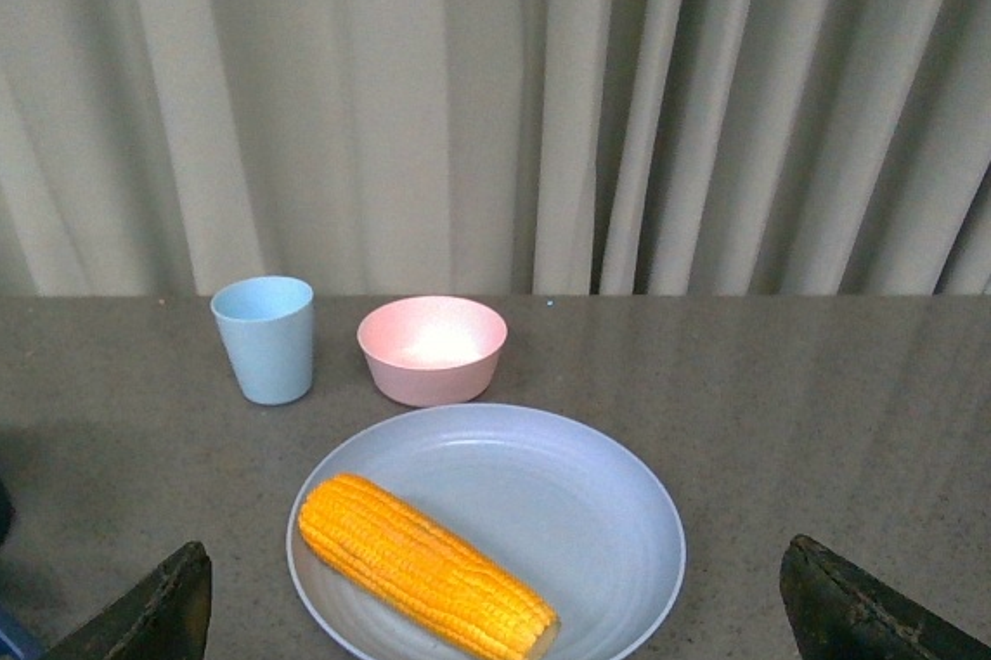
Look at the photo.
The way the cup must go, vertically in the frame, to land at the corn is down.
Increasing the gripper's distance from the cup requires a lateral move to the right.
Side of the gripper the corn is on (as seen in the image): left
